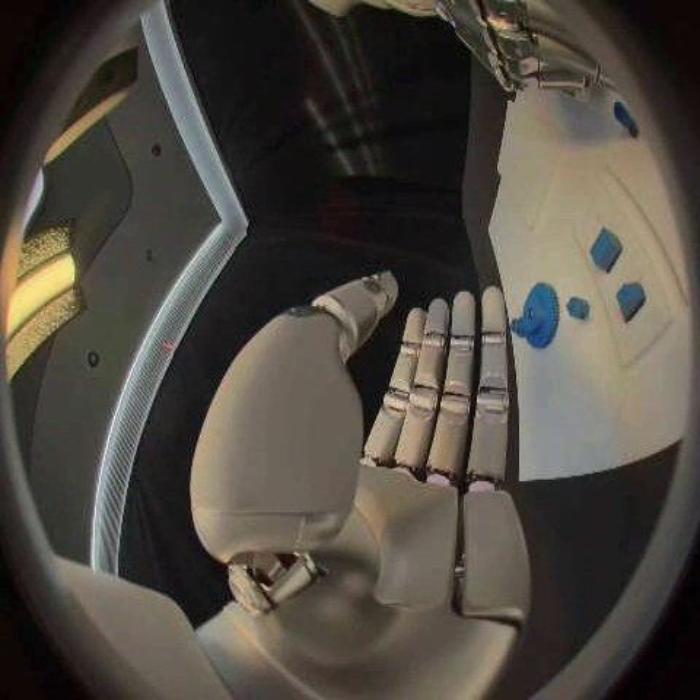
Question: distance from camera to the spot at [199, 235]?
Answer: 106 centimetres

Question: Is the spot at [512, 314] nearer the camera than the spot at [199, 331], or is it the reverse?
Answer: the spot at [512, 314]

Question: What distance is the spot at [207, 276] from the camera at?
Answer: 114 centimetres

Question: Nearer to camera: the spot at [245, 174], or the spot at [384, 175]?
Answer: the spot at [384, 175]

